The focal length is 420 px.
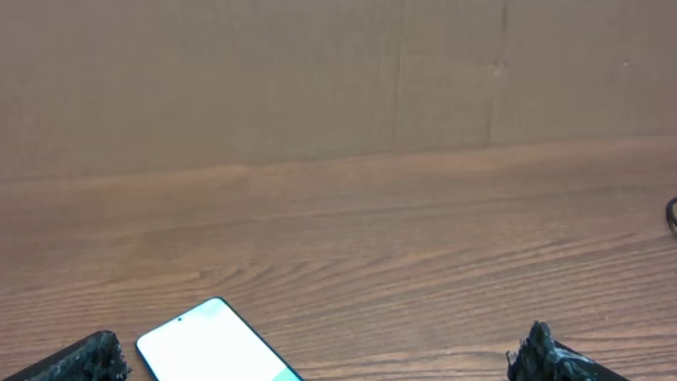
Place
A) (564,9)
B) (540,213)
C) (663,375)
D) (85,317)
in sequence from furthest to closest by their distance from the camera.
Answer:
1. (564,9)
2. (540,213)
3. (85,317)
4. (663,375)

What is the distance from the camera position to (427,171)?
1.894ft

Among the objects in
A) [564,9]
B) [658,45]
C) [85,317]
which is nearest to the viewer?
[85,317]

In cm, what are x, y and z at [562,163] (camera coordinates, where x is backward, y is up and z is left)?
(-58.7, 3.7, -31.1)

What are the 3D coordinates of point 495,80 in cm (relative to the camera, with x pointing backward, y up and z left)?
(-61.4, 15.9, -22.7)

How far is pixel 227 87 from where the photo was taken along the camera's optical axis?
572mm

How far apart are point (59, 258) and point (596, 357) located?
0.489 m

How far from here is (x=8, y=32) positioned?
510 mm

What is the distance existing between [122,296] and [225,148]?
11.55 inches

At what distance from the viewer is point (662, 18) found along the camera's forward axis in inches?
23.71

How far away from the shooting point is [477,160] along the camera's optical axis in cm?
60.3

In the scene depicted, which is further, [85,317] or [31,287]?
[31,287]

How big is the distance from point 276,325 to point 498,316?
178 millimetres

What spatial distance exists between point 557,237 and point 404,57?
30.9 cm

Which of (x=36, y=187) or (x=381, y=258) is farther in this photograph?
(x=36, y=187)

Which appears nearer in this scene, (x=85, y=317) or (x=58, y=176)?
(x=85, y=317)

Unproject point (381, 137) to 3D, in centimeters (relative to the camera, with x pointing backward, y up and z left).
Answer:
(-63.1, 7.8, -6.4)

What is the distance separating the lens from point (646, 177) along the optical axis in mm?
540

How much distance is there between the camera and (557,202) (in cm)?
49.3

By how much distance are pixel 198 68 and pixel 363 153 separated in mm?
262

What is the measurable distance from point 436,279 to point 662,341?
6.64 inches

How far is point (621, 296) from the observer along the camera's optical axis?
13.72 inches

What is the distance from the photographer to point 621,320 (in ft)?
1.072
